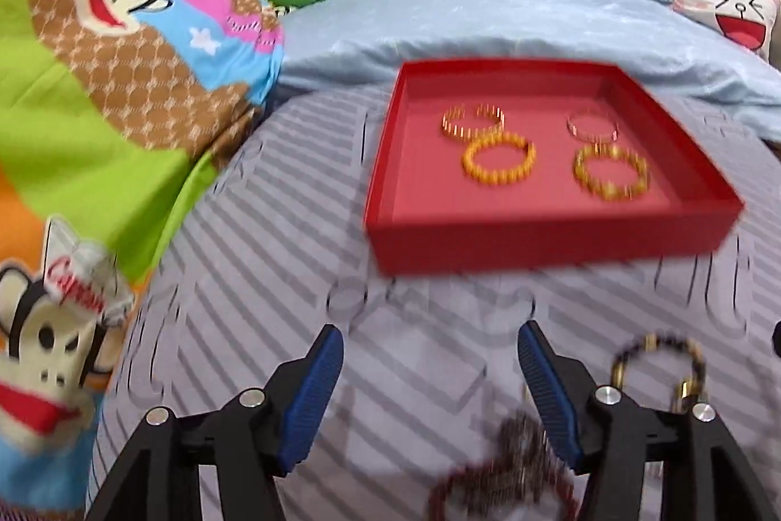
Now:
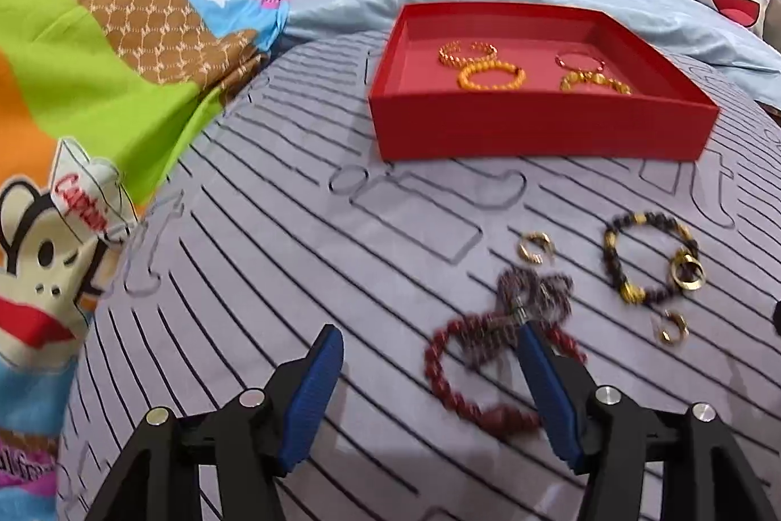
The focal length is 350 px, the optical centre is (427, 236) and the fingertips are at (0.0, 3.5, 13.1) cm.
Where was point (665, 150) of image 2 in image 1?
[683, 245]
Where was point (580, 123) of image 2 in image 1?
[596, 240]
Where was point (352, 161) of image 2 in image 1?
[349, 273]
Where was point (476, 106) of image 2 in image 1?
[483, 233]
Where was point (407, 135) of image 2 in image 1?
[408, 254]
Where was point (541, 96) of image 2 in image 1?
[556, 221]
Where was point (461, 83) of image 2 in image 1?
[466, 167]
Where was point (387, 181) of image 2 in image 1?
[387, 305]
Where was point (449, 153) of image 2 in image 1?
[454, 268]
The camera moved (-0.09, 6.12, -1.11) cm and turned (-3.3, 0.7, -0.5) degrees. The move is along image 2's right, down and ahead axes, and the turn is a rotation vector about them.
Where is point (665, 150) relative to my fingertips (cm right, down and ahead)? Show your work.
Match in image 1: (683, 245)
Lens distortion: too large to triangulate
Depth by eye ~ 20.1 cm
Right of the camera ~ 16.9 cm
Down from the camera ~ -6.1 cm
Offset = (right, down, depth) - fingertips = (16.9, -6.1, 20.1) - (0.0, 3.5, 13.1) = (16.9, -9.6, 7.0) cm
Is that point where the fingertips would close? no
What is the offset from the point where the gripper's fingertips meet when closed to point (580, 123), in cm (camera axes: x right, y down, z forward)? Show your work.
Match in image 1: (596, 240)
Lens distortion: too large to triangulate
Depth by eye ~ 19.1 cm
Right of the camera ~ 9.3 cm
Down from the camera ~ -6.9 cm
Offset = (right, down, depth) - fingertips = (9.3, -6.9, 19.1) - (0.0, 3.5, 13.1) = (9.3, -10.4, 6.0) cm
Is that point where the fingertips would close? no
